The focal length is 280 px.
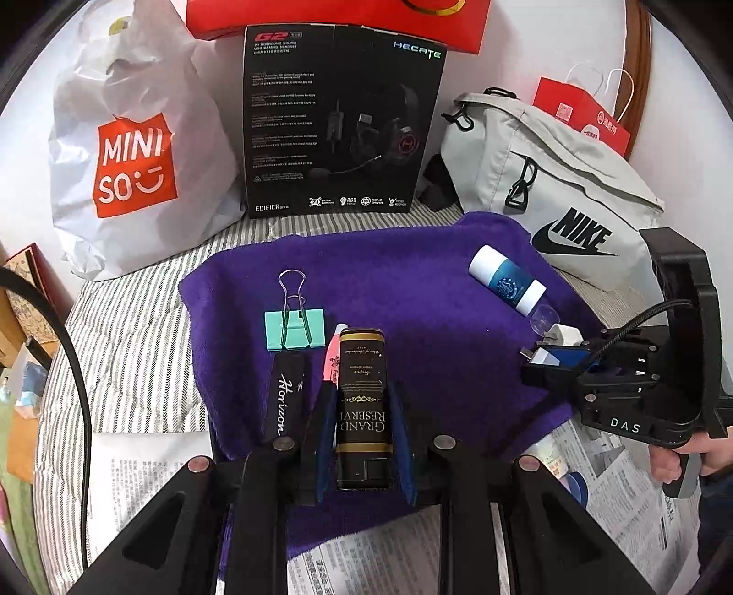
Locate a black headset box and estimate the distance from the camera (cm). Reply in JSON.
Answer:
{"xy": [339, 124], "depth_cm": 24.5}

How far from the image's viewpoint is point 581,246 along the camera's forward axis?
278mm

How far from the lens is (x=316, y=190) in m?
0.302

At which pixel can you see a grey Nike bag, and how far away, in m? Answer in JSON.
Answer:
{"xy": [559, 197], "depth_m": 0.256}

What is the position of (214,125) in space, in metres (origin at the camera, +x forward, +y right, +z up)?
(0.187, -0.136, 0.177)

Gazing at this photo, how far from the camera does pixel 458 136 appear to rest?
30.7cm

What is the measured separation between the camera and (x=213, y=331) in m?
0.161

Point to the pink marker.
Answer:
[333,353]

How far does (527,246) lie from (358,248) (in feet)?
0.646

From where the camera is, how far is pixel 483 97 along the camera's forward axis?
24.3 centimetres

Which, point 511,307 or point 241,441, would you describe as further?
point 511,307

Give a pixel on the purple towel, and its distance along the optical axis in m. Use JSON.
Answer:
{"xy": [403, 293], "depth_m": 0.244}

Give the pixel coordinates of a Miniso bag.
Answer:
(133, 156)

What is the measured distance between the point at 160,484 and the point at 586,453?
311mm

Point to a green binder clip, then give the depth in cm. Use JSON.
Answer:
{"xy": [294, 327], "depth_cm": 18.9}

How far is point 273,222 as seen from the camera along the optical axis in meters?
0.311

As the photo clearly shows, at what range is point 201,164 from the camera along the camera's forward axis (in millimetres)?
196

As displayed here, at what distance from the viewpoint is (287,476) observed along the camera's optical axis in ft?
0.220

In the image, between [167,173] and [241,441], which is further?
[167,173]

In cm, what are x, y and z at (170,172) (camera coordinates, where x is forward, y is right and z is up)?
(16.7, -15.7, 11.8)

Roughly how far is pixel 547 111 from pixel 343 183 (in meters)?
0.384

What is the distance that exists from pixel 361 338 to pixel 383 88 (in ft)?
0.869
